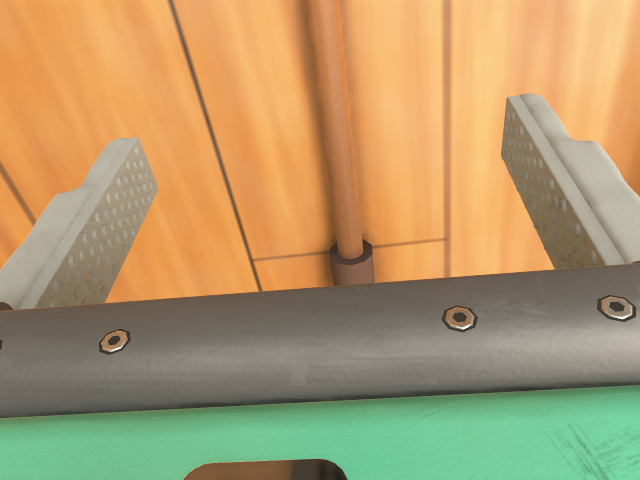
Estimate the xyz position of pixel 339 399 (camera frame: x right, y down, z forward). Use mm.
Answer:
(3, 21, 67)

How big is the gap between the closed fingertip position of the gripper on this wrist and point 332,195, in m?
0.134

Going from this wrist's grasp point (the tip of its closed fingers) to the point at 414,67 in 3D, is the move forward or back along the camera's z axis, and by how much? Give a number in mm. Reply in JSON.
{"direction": "forward", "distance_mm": 104}

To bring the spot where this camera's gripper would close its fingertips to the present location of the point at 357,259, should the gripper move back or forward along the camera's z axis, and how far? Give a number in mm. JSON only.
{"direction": "forward", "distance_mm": 155}

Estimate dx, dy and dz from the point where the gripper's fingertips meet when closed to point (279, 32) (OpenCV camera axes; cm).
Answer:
(-2.0, -7.3, 9.4)

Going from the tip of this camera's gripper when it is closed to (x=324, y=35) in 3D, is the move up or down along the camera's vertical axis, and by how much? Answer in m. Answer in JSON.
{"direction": "up", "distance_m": 0.065}

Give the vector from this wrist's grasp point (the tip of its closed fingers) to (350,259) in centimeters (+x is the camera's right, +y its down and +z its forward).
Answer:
(1.9, 4.1, 15.6)

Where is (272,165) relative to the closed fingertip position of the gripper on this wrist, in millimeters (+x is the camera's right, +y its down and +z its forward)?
(-28, -14, 141)

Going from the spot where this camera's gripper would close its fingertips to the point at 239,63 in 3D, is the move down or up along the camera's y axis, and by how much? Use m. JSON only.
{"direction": "up", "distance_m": 0.061}

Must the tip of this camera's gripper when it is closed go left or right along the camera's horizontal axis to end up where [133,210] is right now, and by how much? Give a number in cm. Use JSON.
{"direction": "left", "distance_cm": 5.5}

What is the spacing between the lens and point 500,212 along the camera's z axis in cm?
32.2

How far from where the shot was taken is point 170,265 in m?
0.353

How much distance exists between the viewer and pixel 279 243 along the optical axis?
340 millimetres

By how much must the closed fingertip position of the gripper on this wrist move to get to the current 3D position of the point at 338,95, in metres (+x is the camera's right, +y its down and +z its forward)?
(0.009, -0.042, 0.095)

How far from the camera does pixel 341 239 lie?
311 millimetres

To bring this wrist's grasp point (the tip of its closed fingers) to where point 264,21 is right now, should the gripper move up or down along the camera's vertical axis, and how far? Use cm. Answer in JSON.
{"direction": "up", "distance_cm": 7.7}

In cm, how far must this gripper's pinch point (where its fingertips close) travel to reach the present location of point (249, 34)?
12.4

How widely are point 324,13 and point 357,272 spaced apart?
0.150m
